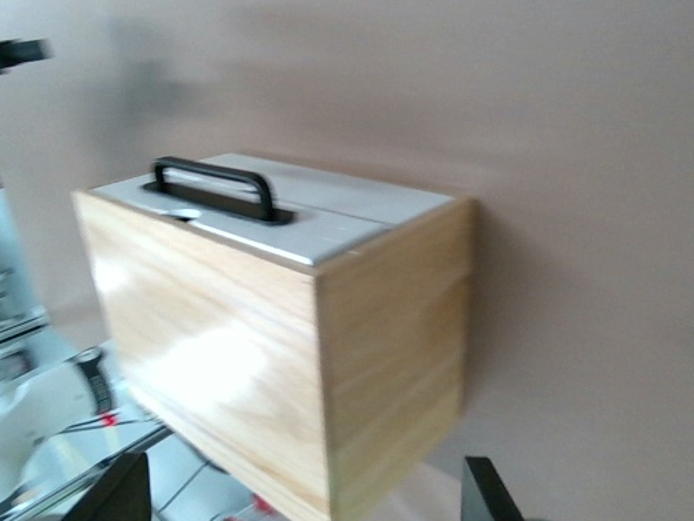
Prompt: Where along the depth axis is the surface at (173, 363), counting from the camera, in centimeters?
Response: 52.8 cm.

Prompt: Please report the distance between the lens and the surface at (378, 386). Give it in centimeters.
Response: 43.1 cm.

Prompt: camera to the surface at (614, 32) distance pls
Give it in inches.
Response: 13.8 in.

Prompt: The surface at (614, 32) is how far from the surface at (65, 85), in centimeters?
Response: 91.2 cm.

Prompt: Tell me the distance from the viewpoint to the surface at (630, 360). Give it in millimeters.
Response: 421 mm.

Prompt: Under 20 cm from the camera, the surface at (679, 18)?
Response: Nope.

